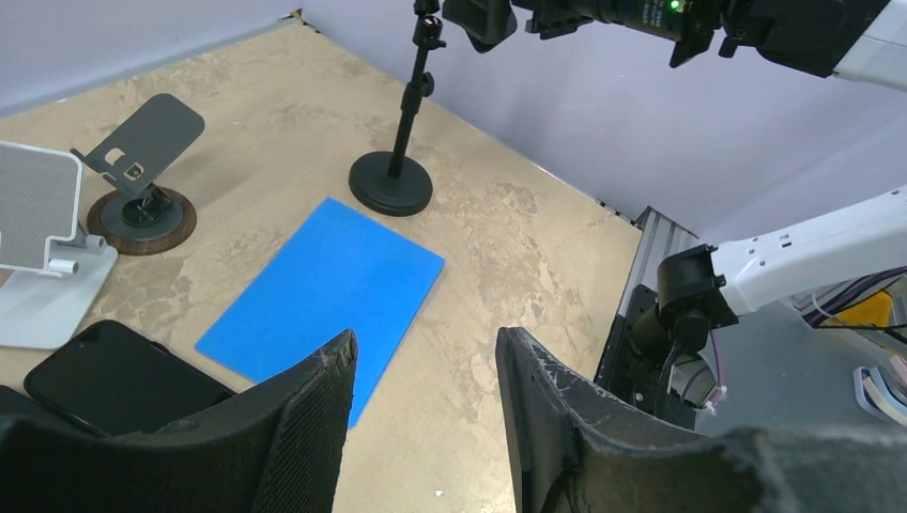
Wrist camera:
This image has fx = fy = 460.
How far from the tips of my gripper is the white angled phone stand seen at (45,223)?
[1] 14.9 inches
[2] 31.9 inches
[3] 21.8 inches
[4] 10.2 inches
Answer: 1
